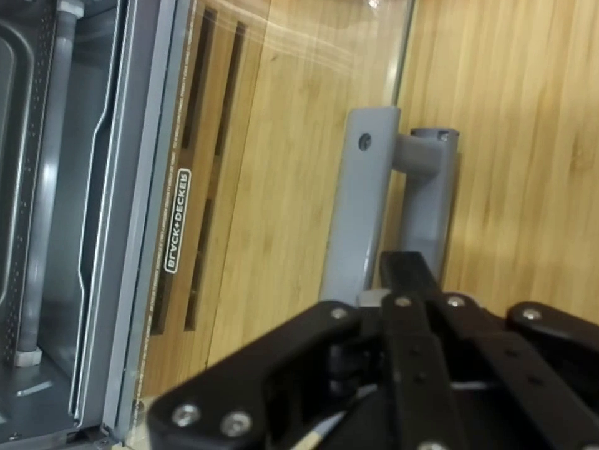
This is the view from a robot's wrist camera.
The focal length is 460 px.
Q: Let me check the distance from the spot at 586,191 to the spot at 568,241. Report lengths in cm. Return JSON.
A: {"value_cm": 2.0}
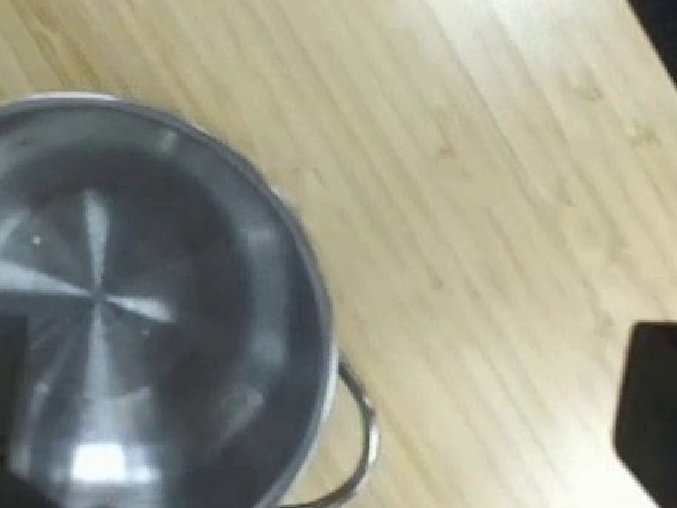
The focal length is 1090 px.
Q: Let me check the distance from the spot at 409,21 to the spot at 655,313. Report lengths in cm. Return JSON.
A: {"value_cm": 10.6}
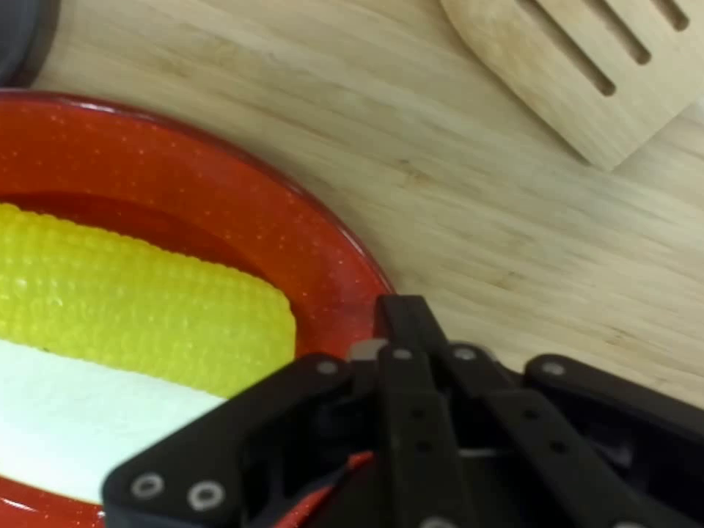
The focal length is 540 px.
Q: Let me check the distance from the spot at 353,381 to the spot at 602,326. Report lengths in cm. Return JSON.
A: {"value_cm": 14.8}
